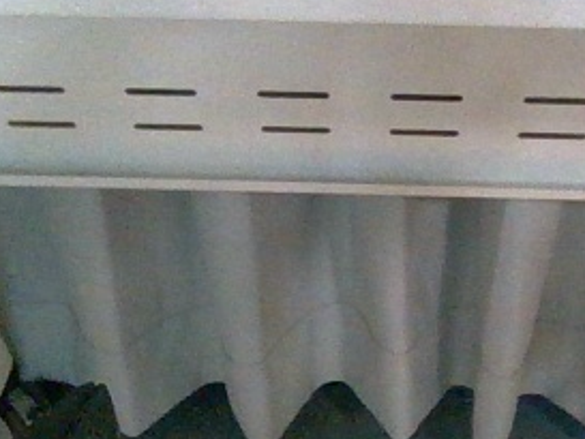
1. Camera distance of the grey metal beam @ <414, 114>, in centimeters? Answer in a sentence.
The z-distance from the camera to the grey metal beam @ <414, 114> is 53.3 centimeters.
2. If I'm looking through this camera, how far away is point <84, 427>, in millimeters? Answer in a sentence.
The camera is separated from point <84, 427> by 93 millimeters.
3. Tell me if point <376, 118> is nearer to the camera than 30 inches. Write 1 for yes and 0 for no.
1
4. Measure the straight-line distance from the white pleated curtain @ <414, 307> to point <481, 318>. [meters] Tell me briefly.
Straight-line distance, the white pleated curtain @ <414, 307> to point <481, 318>: 0.062 meters.
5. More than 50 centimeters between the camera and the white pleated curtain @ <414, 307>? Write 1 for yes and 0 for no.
1
